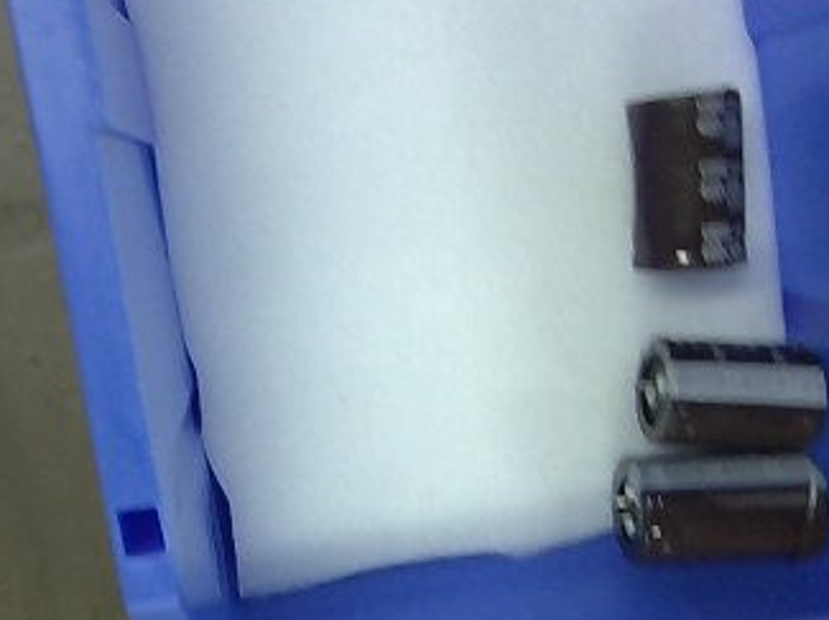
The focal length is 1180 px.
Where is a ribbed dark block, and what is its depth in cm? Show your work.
Position in the image: (687, 182)
Edge pixels: (684, 96), (691, 270)
Size in pixels = sqrt((691 - 684)**2 + (270 - 96)**2) = 174 px
Real size ~ 4.6 cm
Depth = focal length * real size / size in pixels = 1180 * 4.6 / 174 = 31.2 cm
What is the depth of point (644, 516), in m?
0.33
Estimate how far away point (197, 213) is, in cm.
34.0
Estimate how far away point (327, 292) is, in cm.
34.5
